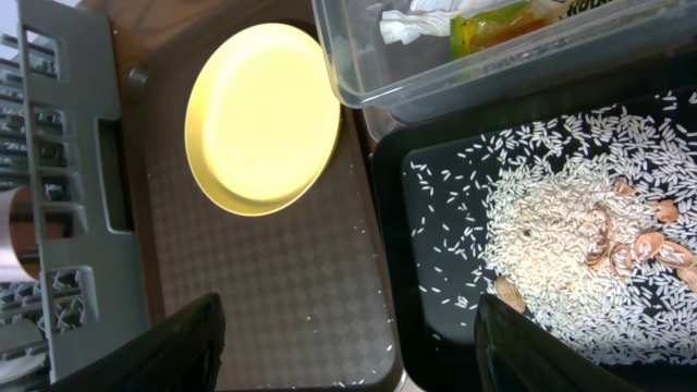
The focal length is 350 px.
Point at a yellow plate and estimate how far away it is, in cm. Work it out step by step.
Position in the image: (263, 110)
Edges: (262, 25), (262, 213)
Apparent size = 213 - 25 = 188 px
True size: about 18.3 cm
Depth = focal length * true size / apparent size = 350 * 18.3 / 188 = 34.1 cm
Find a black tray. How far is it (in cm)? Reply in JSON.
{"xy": [441, 369], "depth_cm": 27.0}
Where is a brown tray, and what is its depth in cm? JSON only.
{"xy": [291, 262], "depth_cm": 33.6}
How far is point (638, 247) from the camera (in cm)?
22.2
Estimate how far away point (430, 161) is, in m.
0.282
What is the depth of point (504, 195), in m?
0.257
